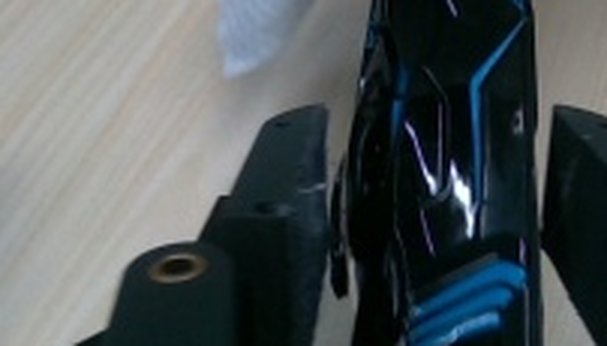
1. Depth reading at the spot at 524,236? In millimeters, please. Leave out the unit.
79
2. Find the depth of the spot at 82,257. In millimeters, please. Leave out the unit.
176
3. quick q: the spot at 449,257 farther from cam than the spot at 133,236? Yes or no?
no
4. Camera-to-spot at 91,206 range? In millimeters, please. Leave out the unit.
183
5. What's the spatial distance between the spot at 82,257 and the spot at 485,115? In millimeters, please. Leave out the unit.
124
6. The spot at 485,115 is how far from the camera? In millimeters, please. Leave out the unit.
84
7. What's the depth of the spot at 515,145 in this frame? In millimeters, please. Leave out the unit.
83
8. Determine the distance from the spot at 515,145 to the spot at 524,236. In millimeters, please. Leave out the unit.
12
